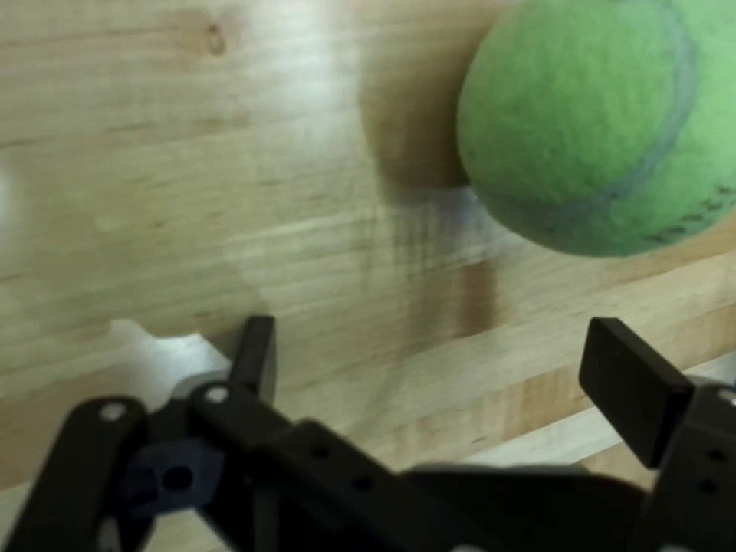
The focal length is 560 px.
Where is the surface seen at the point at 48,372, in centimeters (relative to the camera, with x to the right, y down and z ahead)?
(-8.0, 2.4, 13.5)

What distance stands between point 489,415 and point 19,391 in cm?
15.0

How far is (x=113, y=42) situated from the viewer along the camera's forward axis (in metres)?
0.116

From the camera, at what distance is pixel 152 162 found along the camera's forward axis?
129mm

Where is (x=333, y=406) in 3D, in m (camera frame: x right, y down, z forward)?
(-0.011, 0.041, 0.175)

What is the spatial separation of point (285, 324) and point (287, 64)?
6.9 centimetres

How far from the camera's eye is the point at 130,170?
127mm

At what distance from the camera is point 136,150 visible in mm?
126

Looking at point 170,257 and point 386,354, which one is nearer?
point 170,257

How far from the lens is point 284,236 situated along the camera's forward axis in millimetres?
149

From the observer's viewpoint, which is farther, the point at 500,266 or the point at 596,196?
the point at 500,266

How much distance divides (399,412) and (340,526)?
0.112m

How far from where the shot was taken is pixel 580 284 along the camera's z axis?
0.665ft

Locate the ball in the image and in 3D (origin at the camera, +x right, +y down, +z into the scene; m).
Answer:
(613,123), at (0.043, -0.027, 0.102)

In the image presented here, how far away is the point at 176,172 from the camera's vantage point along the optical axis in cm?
13.2

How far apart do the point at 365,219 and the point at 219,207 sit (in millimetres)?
41

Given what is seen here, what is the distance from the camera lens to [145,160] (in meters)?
0.128

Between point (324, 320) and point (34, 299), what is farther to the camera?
point (324, 320)
